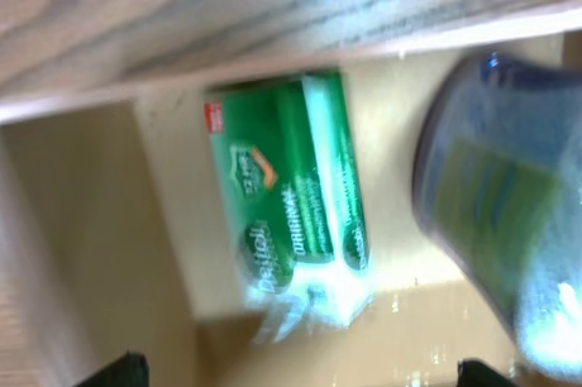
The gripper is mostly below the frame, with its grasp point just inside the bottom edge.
From the end effector's own viewpoint, up or down to point at the green Dettol soap pack located at column 277, row 125?

up

In gripper-forward terms, how far away is the green Dettol soap pack located at column 277, row 125 from the tips?

about 8 centimeters

How far left/right must the TCP travel to sit in line with the green Dettol soap pack located at column 277, row 125?

left 1 centimeter

